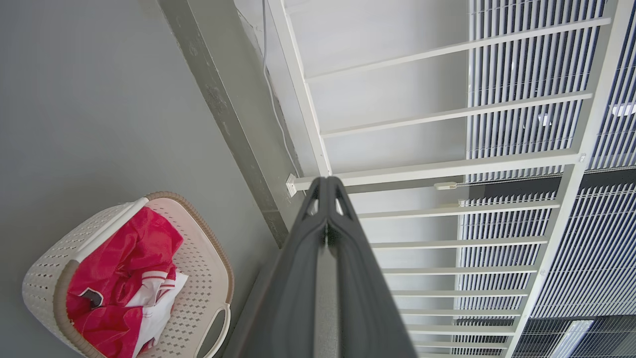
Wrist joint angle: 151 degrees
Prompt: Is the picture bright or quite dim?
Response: Fairly dim

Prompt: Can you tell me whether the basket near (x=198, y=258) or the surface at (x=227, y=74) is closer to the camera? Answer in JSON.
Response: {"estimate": "basket near (x=198, y=258)"}

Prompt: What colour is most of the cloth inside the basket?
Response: Red

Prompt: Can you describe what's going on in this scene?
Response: A dark gripper reaches into view over a plain grey floor, with a perforated laundry basket holding some clothing nearby. Along the other side is a white railing, and beyond it are slatted structures outside. The view is tilted, so the railing runs diagonally.

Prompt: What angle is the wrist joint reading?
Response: 151 degrees

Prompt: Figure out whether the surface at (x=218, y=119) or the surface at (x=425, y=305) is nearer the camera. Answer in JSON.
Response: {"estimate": "surface at (x=218, y=119)"}

